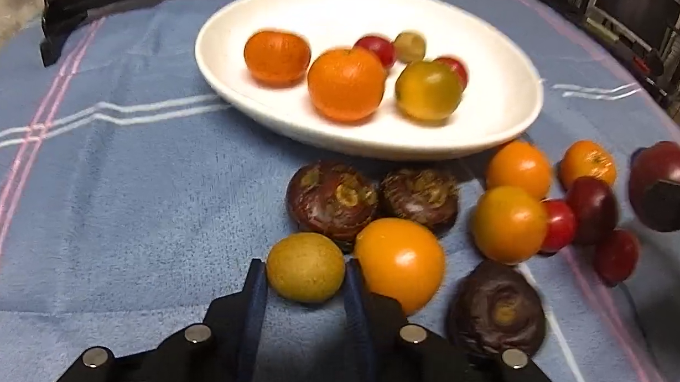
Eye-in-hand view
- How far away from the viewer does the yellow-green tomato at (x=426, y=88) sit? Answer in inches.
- Approx. 7 inches
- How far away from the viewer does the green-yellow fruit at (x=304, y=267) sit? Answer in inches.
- Approx. 4 inches
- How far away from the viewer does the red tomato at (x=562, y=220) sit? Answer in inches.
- Approx. 5 inches
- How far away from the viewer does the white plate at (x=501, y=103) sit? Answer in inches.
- Approx. 8 inches
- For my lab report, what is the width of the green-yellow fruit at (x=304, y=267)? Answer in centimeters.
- Approx. 3 centimeters
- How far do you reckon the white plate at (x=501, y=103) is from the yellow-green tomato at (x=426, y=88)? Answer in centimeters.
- Approx. 8 centimeters
